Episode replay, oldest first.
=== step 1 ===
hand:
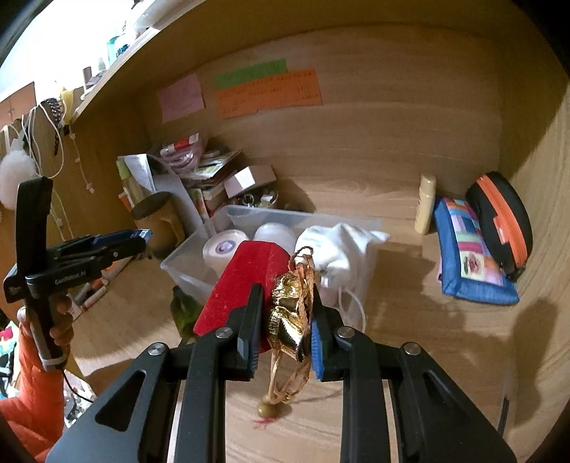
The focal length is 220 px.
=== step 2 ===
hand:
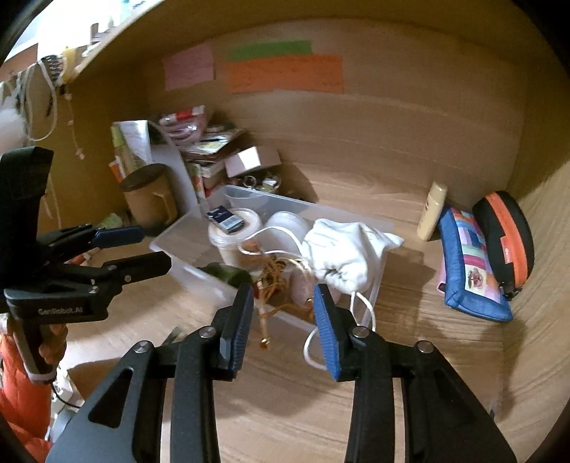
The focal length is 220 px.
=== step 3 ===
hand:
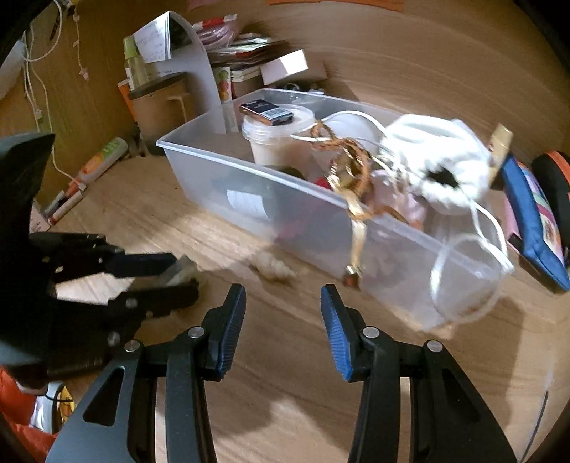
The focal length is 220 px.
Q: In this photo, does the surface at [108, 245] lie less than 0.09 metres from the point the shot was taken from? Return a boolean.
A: false
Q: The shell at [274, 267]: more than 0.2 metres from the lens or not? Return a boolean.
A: false
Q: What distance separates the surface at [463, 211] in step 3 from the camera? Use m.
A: The depth is 0.097 metres.
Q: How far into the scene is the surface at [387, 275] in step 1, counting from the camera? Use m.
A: 0.278 metres from the camera.
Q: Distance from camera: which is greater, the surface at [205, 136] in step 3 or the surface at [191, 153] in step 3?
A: The surface at [205, 136] in step 3 is the more distant one.
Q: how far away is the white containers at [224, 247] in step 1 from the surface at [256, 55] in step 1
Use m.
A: My estimate is 0.324 metres.
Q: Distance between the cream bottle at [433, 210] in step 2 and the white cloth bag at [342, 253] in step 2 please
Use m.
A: Best guess: 0.215 metres.
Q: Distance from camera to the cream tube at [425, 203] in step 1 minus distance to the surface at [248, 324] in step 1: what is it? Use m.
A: Close to 0.205 metres.
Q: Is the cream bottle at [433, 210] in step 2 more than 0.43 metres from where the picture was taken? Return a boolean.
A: false
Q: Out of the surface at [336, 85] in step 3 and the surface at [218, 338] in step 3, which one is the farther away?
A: The surface at [336, 85] in step 3 is further away.
